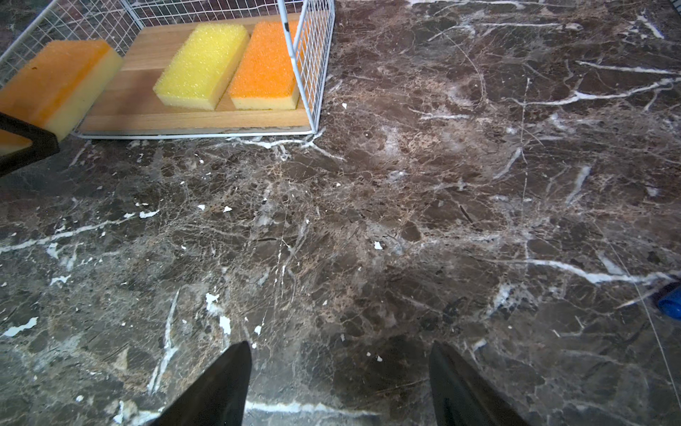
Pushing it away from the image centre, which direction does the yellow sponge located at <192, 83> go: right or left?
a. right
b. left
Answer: b
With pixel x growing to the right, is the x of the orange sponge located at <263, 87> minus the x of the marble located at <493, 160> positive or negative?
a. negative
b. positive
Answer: a
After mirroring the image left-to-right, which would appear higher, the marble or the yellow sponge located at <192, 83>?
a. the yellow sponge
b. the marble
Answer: a
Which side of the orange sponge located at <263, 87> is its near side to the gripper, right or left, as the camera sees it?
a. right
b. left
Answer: a
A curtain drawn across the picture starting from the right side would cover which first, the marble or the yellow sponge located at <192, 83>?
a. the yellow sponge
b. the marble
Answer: b
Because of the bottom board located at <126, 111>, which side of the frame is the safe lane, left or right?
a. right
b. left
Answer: a
